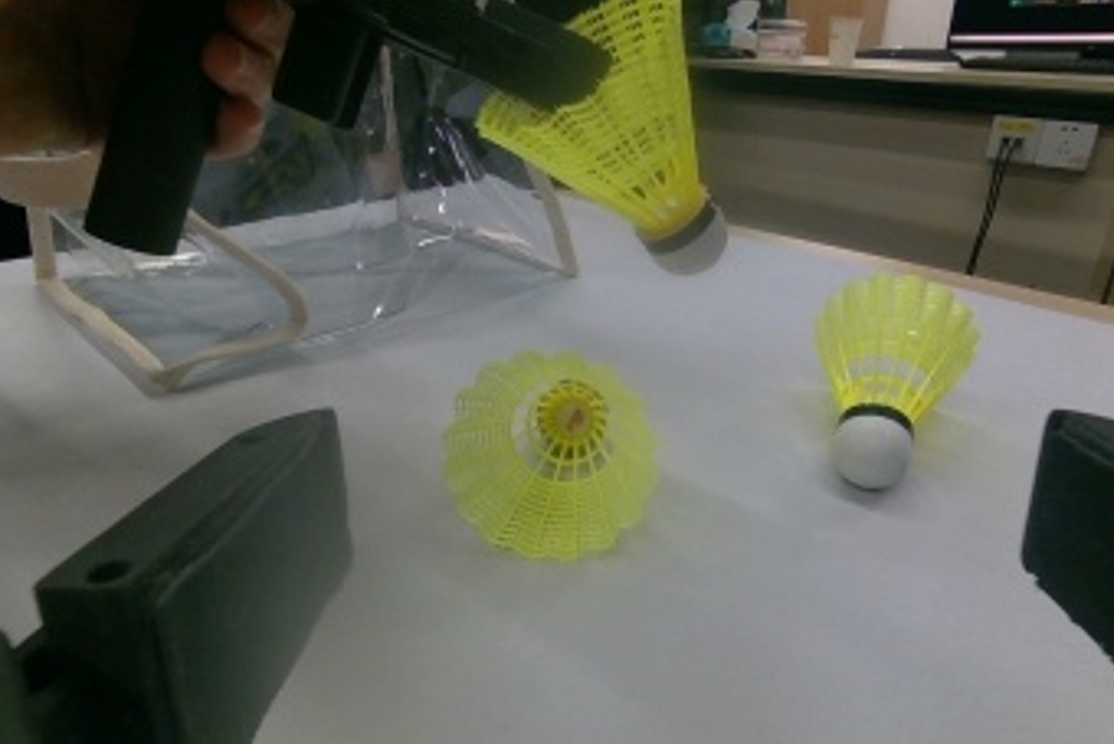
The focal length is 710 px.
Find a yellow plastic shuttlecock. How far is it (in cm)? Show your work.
Location: (896, 326)
Endpoints: (816, 334), (933, 405)
Size in pixels = sqrt((933 - 816)**2 + (405 - 334)**2) = 137 px
Physical size ~ 5.5 cm
Depth = focal length * physical size / size in pixels = 710 * 5.5 / 137 = 28.5 cm
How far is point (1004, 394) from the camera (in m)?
0.32
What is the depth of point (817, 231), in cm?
175.0
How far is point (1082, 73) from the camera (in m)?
1.32
